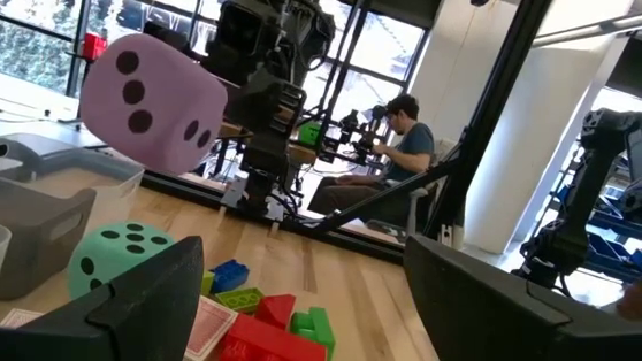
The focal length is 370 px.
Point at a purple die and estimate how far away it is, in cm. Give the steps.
Pixel: (154, 99)
Edges: (92, 68), (214, 140)
Apparent size = sqrt((214 - 92)^2 + (140 - 68)^2) = 142 px
Actual size ≈ 10.1 cm
Depth = focal length * actual size / apparent size = 370 * 10.1 / 142 = 26.3 cm
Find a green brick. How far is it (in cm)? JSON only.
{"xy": [242, 300], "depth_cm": 43.0}
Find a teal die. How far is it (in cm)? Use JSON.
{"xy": [121, 245], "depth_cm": 34.5}
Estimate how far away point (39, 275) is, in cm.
36.9
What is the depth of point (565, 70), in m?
3.602
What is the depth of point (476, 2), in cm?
388.8
